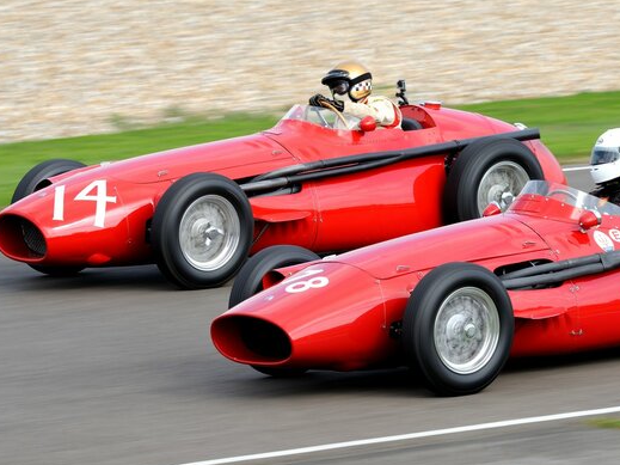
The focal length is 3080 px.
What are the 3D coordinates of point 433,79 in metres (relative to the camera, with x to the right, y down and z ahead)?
(1.74, -2.17, 43.62)

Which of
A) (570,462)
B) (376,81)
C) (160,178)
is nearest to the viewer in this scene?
(570,462)

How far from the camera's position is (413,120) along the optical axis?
2501cm

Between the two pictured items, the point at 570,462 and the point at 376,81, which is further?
the point at 376,81

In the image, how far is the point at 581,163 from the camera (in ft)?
105

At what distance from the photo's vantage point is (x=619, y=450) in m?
13.5

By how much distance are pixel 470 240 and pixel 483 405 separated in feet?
5.66

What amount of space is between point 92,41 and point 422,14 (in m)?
6.05

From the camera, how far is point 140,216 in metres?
22.2

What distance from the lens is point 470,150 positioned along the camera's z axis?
77.8 ft

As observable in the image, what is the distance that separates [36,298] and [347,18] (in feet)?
89.9

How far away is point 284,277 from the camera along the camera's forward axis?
1683 centimetres

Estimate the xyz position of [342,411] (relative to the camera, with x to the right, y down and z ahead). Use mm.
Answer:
(160, 889, 15273)

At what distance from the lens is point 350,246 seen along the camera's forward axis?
2347 centimetres

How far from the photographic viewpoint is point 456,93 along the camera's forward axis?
41959mm

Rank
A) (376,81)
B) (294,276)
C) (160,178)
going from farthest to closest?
(376,81), (160,178), (294,276)

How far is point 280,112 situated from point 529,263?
75.4 ft

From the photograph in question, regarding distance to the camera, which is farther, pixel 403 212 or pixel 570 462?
pixel 403 212

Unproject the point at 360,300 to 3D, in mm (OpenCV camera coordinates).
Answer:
(257, 348, 15757)

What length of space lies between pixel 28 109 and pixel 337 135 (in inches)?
677

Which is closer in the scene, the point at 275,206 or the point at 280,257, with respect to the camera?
the point at 280,257

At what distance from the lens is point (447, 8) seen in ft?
165

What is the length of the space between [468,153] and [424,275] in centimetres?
793
